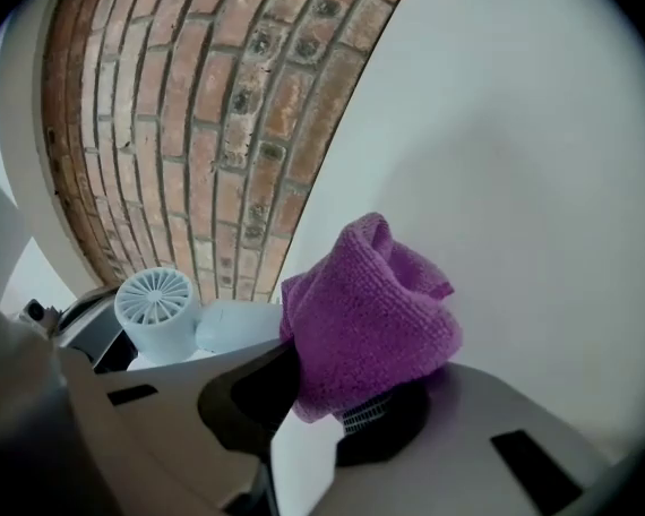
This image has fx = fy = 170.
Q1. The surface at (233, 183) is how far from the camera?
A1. About 0.279 m.

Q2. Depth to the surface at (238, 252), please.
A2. About 0.398 m.

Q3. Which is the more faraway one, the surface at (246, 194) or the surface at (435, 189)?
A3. The surface at (246, 194).

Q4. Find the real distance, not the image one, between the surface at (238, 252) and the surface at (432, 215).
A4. About 0.411 m.

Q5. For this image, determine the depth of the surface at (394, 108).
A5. About 0.129 m.

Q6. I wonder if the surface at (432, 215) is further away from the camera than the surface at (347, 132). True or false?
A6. False.

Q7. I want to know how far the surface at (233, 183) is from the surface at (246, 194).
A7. About 0.030 m.

